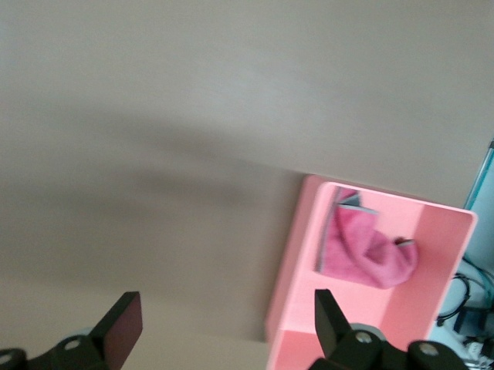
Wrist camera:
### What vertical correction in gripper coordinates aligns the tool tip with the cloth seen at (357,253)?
Down 9.9 centimeters.

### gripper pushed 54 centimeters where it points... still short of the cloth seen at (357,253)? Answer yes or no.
No.

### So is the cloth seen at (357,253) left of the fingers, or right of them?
Right.

